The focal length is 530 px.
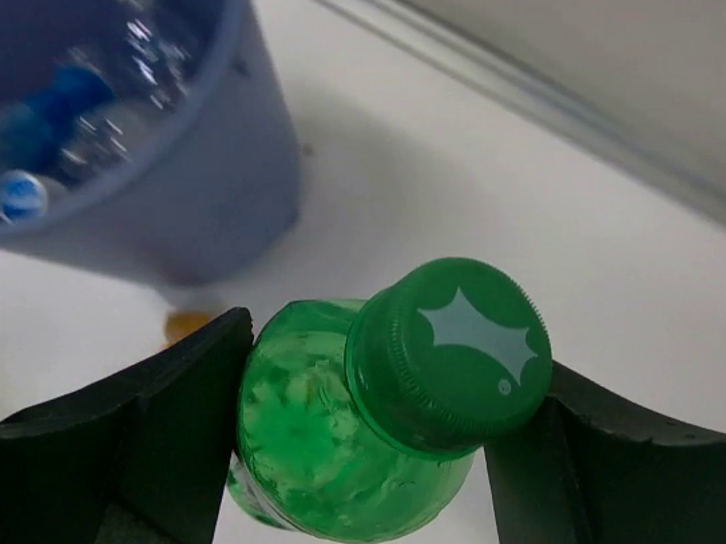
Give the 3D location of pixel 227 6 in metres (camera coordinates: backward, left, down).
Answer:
(-0.239, 0.062, -0.123)

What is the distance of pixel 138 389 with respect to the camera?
9.1 cm

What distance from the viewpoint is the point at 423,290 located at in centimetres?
8.1

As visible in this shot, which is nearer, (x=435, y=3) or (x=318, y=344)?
(x=318, y=344)

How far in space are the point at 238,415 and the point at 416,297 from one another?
58 millimetres

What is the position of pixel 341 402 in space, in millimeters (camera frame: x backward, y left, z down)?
(-97, 4, 24)

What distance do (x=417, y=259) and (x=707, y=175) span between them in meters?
0.288

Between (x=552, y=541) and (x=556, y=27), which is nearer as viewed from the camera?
(x=552, y=541)

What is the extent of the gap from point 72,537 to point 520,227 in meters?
0.459

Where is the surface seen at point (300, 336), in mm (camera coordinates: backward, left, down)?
(-114, 13, 14)

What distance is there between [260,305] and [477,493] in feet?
0.819

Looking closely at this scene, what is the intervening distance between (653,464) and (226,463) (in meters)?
0.104

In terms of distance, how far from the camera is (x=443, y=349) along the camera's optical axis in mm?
77

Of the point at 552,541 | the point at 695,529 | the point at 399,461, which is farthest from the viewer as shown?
the point at 399,461

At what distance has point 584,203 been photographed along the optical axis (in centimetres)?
48.3

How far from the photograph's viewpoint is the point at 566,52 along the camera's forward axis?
0.460 m

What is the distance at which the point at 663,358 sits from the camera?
44.9 cm

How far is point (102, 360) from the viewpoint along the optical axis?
48.9 centimetres

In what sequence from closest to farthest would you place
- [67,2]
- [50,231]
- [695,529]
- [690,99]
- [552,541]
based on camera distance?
[695,529] < [552,541] < [50,231] < [67,2] < [690,99]

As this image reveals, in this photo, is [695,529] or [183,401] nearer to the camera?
[695,529]

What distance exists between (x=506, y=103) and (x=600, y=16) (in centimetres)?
12.5

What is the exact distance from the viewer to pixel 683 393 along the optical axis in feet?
1.450

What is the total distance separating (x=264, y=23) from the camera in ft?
1.822
